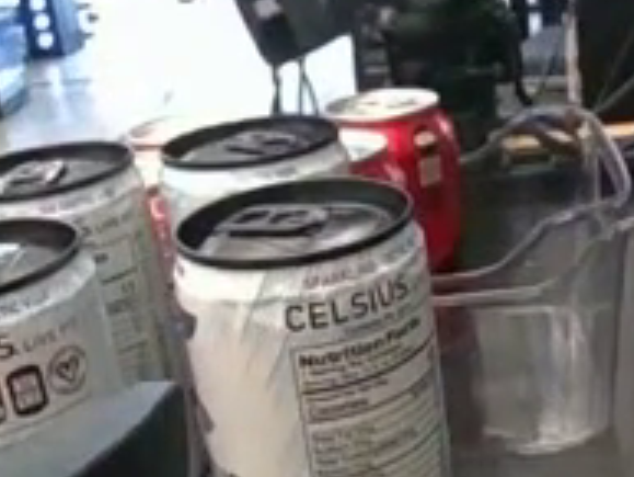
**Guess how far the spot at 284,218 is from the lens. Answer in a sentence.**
The distance from the camera to the spot at 284,218 is 259 mm.

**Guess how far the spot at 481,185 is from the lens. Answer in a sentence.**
The camera is separated from the spot at 481,185 by 737 mm.

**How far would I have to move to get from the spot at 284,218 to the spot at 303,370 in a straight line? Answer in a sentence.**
In the real scene, the spot at 284,218 and the spot at 303,370 are separated by 43 mm, point to point.

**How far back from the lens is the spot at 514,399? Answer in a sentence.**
The spot at 514,399 lies at roughly 464 mm from the camera.

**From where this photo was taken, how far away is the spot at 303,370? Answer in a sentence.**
In this image, the depth of the spot at 303,370 is roughly 233 mm.

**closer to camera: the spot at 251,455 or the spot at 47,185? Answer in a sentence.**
Comparing the spot at 251,455 with the spot at 47,185, the nearer to the camera is the spot at 251,455.

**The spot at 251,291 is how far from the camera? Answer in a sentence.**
The estimated depth of the spot at 251,291 from the camera is 232 mm.

